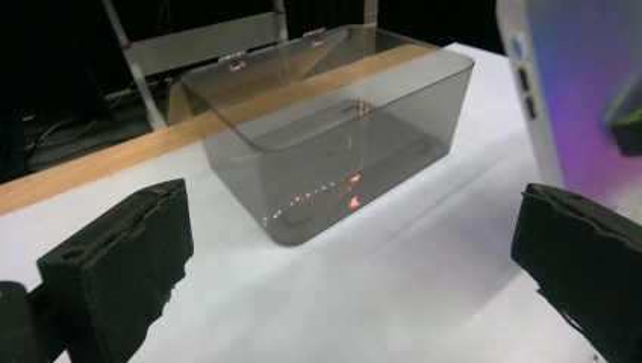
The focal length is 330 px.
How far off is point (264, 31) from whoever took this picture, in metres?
1.706 m
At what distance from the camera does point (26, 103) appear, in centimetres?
138.4 cm
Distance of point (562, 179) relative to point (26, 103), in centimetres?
186.8 cm
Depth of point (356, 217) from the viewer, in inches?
11.6 in
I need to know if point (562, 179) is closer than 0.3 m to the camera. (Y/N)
Y
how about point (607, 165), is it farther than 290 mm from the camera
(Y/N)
N
